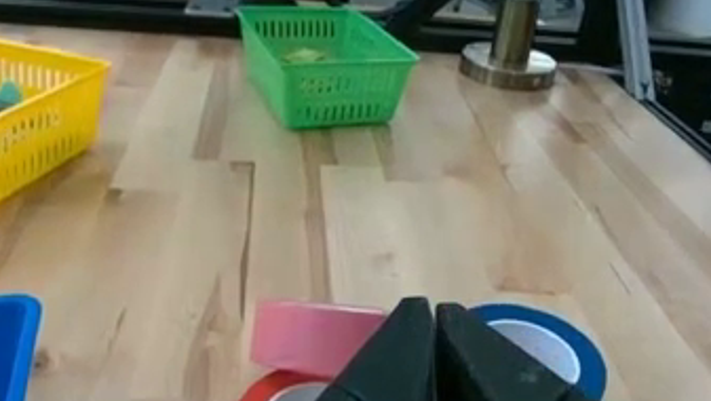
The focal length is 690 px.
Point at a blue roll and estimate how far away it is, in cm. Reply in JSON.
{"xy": [555, 342], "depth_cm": 25.1}
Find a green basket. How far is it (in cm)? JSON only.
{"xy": [338, 89], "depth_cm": 52.7}
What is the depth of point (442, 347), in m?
0.090
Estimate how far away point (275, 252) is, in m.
0.386
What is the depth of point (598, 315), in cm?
35.8
